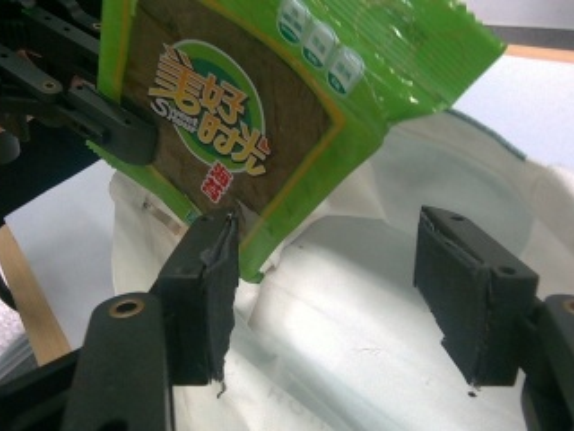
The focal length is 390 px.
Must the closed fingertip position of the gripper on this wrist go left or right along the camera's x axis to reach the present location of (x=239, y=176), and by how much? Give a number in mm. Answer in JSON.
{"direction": "left", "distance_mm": 29}

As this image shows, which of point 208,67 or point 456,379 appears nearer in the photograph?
point 208,67

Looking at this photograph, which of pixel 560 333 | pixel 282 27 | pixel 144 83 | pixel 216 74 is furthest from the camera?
pixel 144 83

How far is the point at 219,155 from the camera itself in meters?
0.152

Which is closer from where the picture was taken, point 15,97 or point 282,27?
point 282,27

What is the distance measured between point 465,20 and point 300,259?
22.3 cm

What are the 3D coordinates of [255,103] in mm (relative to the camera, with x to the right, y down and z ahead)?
(-10, -37, 129)

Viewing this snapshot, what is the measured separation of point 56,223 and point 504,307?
46.5 cm

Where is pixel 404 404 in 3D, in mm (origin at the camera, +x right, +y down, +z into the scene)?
(65, 104, 212)

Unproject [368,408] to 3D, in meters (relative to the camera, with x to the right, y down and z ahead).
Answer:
(0.046, 0.108, 0.216)

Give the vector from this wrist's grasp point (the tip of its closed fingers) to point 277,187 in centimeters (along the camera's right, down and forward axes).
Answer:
(-1.5, -1.7, 3.0)

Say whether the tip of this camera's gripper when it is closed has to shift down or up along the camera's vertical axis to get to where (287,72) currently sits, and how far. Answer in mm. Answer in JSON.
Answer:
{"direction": "up", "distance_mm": 49}

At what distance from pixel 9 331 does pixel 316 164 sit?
1.449 metres

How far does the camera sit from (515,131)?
0.335 meters

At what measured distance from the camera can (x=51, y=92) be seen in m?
0.163

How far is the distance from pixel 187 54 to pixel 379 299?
19.3cm

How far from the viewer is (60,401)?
6.3 cm

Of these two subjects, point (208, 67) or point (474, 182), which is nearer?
point (208, 67)

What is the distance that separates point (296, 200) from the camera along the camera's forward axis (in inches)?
5.47

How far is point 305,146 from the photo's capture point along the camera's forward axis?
4.94 inches

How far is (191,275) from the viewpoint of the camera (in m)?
0.071

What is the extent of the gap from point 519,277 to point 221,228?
60 mm

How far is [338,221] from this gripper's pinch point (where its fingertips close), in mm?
204

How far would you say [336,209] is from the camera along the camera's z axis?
0.279 m

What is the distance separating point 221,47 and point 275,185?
0.049 meters

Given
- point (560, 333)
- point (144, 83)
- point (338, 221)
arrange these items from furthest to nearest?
point (338, 221), point (144, 83), point (560, 333)

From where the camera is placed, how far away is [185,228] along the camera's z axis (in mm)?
295
